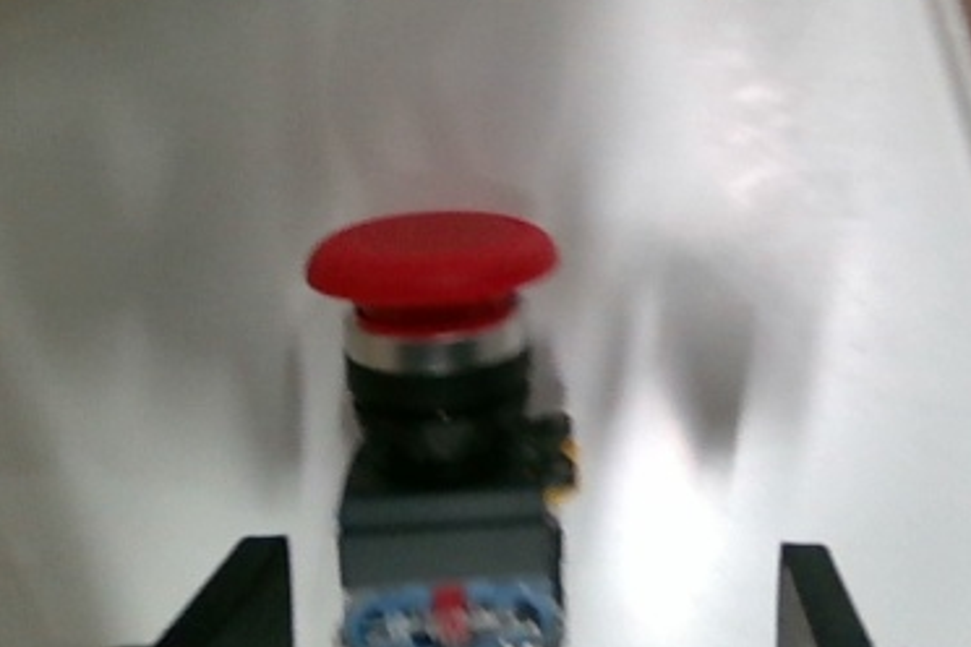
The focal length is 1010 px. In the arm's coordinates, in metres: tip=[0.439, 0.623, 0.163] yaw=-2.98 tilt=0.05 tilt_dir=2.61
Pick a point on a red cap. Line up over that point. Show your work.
Red cap: pixel (426, 275)
Going straight down, the gripper lands at: (543, 573)
Offset right in the picture ≈ -0.017 m
Offset up in the picture ≈ 0.050 m
Picture right, in the arm's axes = (cos(yaw), sin(yaw)) = (cos(-2.98), sin(-2.98)) = (-0.987, -0.161)
Picture up, in the arm's axes = (-sin(yaw), cos(yaw)) = (0.161, -0.987)
Move = offset right · picture right + offset up · picture up = -0.017 · (-0.987, -0.161) + 0.050 · (0.161, -0.987) = (0.025, -0.047) m
Target = tip + move = (0.439, 0.623) + (0.025, -0.047) = (0.464, 0.576) m
Distance to move = √(0.025² + (-0.047)²) = 0.053 m
Lined up before the move (within 0.02 m)? 0.053 ≥ 0.02, so no
